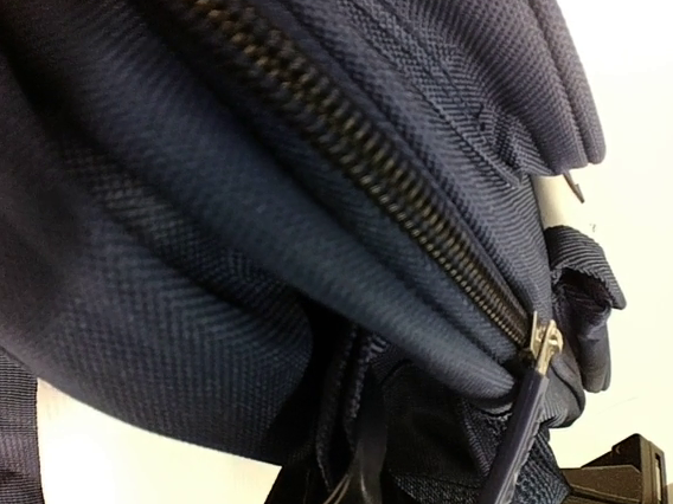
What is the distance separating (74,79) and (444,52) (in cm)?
7.4

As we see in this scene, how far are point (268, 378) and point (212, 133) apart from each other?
5.2 cm

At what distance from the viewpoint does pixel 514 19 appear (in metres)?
0.07

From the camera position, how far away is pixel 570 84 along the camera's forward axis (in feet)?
0.28

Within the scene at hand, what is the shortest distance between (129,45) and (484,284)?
8.6 centimetres

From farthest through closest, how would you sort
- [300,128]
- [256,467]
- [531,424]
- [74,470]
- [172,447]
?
1. [256,467]
2. [172,447]
3. [74,470]
4. [531,424]
5. [300,128]

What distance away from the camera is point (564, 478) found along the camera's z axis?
11.8cm

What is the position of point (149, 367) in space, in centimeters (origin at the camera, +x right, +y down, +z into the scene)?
(-3.7, 2.3, 7.2)

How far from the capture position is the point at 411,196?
7.3 cm

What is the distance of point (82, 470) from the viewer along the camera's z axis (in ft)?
0.48

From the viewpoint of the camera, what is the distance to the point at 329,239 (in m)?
0.07

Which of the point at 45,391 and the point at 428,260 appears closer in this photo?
the point at 428,260

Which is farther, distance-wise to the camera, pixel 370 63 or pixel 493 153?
pixel 493 153

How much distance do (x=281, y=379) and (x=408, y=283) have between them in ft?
0.11

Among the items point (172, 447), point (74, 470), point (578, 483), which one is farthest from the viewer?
point (172, 447)

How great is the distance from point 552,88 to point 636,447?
0.17 metres

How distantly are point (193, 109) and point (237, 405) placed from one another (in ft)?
0.20

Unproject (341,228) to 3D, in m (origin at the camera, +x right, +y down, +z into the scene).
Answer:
(0.001, -0.004, 0.075)

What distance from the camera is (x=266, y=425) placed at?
89 mm

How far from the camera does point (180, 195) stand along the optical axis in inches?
2.46

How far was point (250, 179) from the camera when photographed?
2.56 inches

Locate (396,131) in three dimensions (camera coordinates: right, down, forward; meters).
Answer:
(0.011, -0.022, 0.071)

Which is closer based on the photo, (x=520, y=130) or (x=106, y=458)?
(x=520, y=130)
